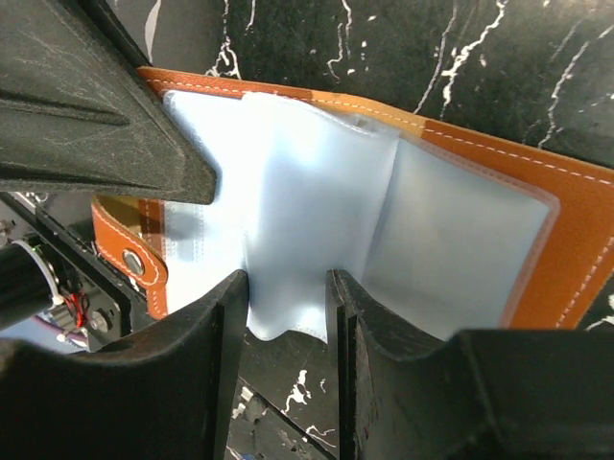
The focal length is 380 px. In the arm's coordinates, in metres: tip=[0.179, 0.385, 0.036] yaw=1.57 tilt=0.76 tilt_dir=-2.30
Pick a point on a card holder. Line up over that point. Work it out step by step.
Card holder: pixel (474, 278)
Spot straight below the gripper: (287, 276)
Error right in the image: about 0.065 m
Error up in the image: about 0.011 m
Image right, in the arm's axes = (cos(yaw), sin(yaw)) = (cos(1.57), sin(1.57)) = (0.001, 1.000)
Image up, in the arm's axes = (-sin(yaw), cos(yaw)) = (-1.000, 0.001)
Move = error right * image right + error up * image up = 0.065 * (0.001, 1.000) + 0.011 * (-1.000, 0.001) = (-0.011, 0.065) m
New position = tip + move = (0.179, 0.385) + (-0.011, 0.065) = (0.168, 0.450) m
Distance to move = sqrt((-0.011)^2 + 0.065^2) = 0.066 m
Already lined up (within 0.02 m)? 0.066 >= 0.02, so no
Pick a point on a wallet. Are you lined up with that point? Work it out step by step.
Wallet: pixel (467, 229)
Spot straight below the gripper: (287, 276)
Error right in the image: about 0.060 m
Error up in the image: about 0.028 m
Image right, in the arm's axes = (cos(yaw), sin(yaw)) = (cos(1.57), sin(1.57)) = (0.001, 1.000)
Image up, in the arm's axes = (-sin(yaw), cos(yaw)) = (-1.000, 0.001)
Move = error right * image right + error up * image up = 0.060 * (0.001, 1.000) + 0.028 * (-1.000, 0.001) = (-0.028, 0.060) m
New position = tip + move = (0.179, 0.385) + (-0.028, 0.060) = (0.151, 0.445) m
Distance to move = sqrt((-0.028)^2 + 0.060^2) = 0.066 m
Lined up (within 0.02 m)? 0.066 >= 0.02, so no
